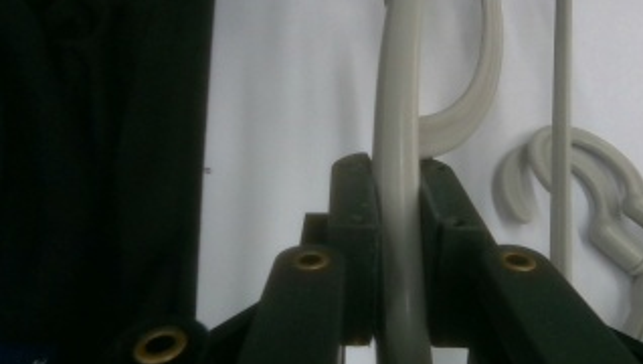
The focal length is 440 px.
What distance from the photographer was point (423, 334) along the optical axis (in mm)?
81

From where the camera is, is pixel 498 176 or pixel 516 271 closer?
pixel 516 271

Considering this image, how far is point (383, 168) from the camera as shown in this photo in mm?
96

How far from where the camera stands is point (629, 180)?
0.228 meters

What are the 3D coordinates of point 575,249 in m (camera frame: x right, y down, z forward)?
(0.127, 0.034, 0.214)

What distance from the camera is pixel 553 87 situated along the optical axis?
25.3cm

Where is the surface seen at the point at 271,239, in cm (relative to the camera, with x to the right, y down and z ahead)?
(-2.2, 2.6, 20.1)

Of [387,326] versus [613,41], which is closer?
[387,326]

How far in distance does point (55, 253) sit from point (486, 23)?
0.271m

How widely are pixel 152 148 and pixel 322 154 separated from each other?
11.2 centimetres

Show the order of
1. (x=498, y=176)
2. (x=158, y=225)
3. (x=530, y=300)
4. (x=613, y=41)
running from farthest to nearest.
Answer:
(x=613, y=41) > (x=158, y=225) > (x=498, y=176) > (x=530, y=300)

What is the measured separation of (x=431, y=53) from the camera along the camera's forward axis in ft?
0.829

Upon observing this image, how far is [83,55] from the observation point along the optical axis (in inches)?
10.80

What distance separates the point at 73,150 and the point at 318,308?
0.776ft

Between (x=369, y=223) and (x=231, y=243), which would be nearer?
(x=369, y=223)

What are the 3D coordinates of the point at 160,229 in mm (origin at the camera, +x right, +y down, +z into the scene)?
(-89, 26, 252)

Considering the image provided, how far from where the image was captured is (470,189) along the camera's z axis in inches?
8.71

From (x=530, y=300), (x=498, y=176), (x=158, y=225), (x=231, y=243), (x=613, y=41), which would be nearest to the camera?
(x=530, y=300)

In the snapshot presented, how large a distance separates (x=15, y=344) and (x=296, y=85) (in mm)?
181

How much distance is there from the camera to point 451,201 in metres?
0.085

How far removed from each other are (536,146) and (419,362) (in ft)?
0.620

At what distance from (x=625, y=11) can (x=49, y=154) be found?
1.233 ft

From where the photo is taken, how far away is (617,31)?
0.913 ft
